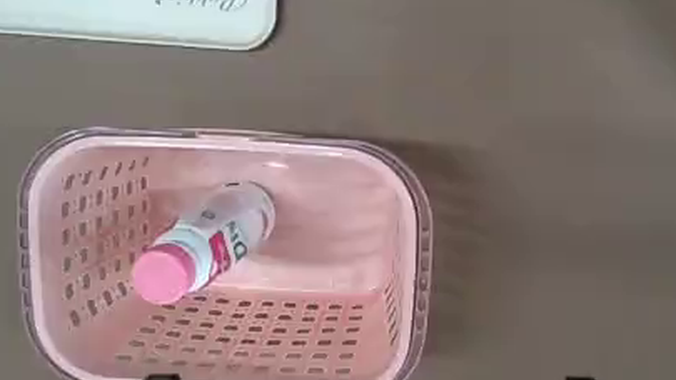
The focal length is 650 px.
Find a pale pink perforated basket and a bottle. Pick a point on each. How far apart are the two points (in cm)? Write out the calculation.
Pale pink perforated basket: pixel (317, 317), depth ≈ 60.7 cm
Bottle: pixel (214, 237), depth ≈ 48.2 cm
Difference across the image ≈ 10.5 cm
Depth difference = 60.7 - 48.2 = 12.5 cm
Straight-line distance = sqrt(difference across the image^2 + depth difference^2) = sqrt(10.5^2 + 12.5^2) = 16.3 cm
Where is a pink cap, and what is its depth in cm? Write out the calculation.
Pixel: (162, 274)
Edges: (141, 295), (184, 252)
Apparent size = sqrt((184 - 141)^2 + (295 - 252)^2) = 61 px
True size ≈ 4.1 cm
Depth = focal length * true size / apparent size = 650 * 4.1 / 61 = 43.7 cm
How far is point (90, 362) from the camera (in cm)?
49.9
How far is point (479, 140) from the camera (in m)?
0.625
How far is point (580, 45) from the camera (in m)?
0.610
